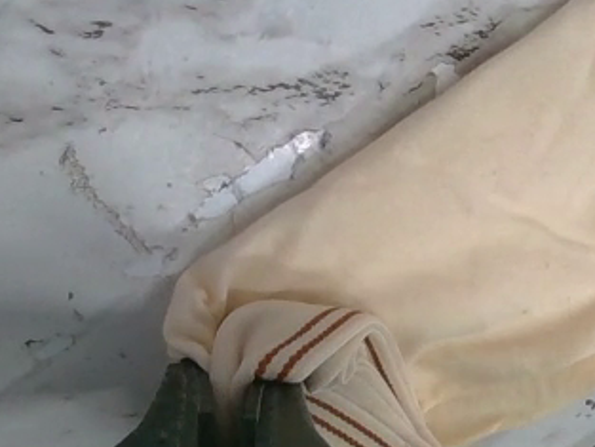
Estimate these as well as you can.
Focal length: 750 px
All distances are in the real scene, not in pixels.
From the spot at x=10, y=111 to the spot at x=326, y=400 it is 0.078 metres.
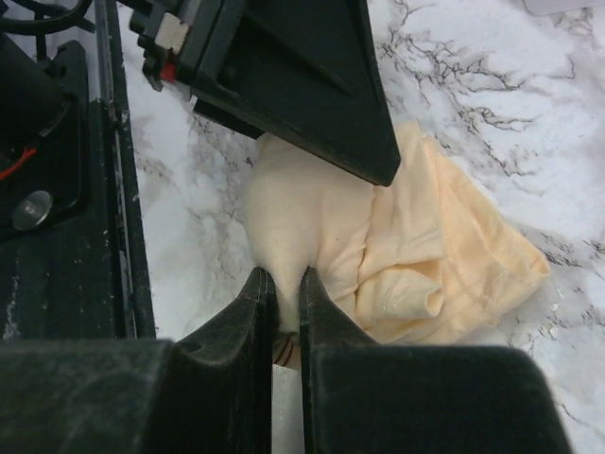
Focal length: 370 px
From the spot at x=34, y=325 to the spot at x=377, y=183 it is 0.205 metres.
